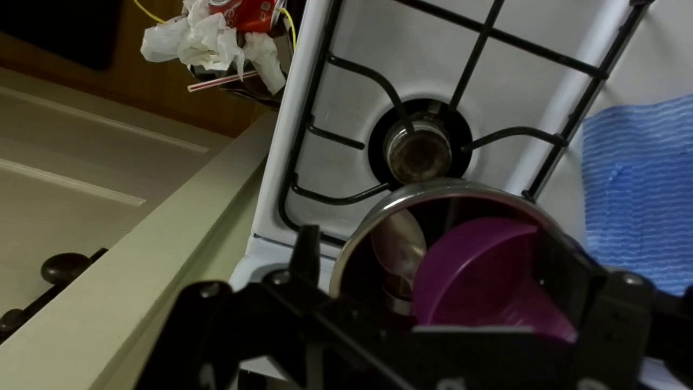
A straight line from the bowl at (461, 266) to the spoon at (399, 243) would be 8.0 cm long.
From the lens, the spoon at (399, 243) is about 30.2 cm away.
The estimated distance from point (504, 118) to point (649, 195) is 14.1 cm.
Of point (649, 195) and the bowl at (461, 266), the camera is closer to the bowl at (461, 266).
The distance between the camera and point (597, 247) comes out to 37.2 cm.
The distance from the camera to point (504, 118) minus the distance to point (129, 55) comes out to -88.7 cm.
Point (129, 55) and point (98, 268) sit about 104.9 cm from each other.
